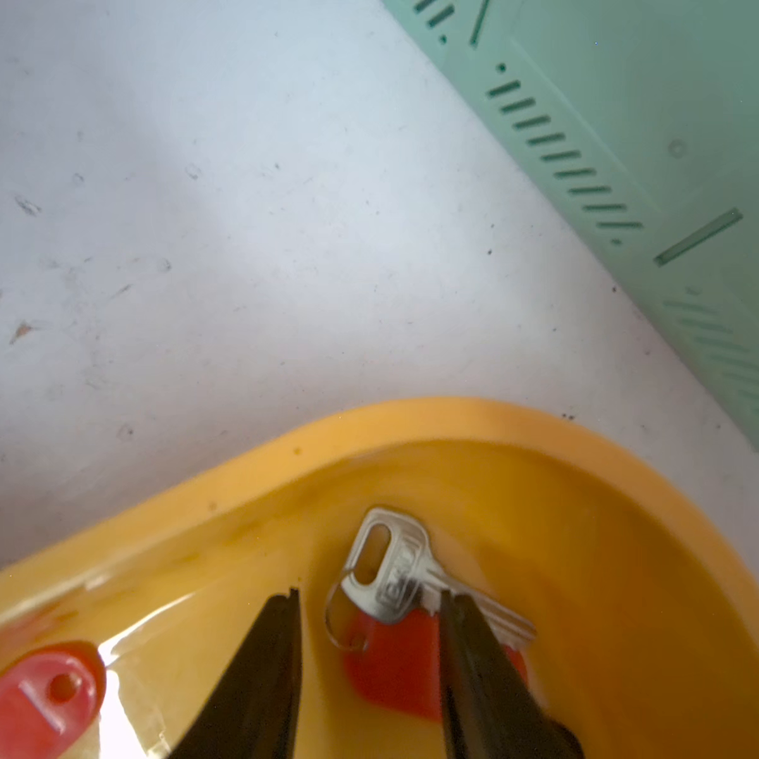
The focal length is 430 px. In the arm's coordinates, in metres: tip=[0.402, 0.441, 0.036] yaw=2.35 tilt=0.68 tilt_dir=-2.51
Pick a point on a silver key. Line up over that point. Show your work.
Silver key: pixel (409, 583)
Going straight down, the gripper lands at: (374, 603)
Error right in the picture: about 0.010 m
Error up in the picture: about 0.004 m
Picture right, in the arm's axes = (cos(yaw), sin(yaw)) = (cos(2.35), sin(2.35)) = (-0.703, 0.711)
Picture up, in the arm's axes = (-sin(yaw), cos(yaw)) = (-0.711, -0.703)
Move = error right * picture right + error up * picture up = 0.010 * (-0.703, 0.711) + 0.004 * (-0.711, -0.703) = (-0.010, 0.004) m
New position = tip + move = (0.402, 0.441) + (-0.010, 0.004) = (0.392, 0.445) m
Distance to move = sqrt((-0.010)^2 + 0.004^2) = 0.011 m
Lined up before the move (within 0.02 m)? 0.011 < 0.02, so yes
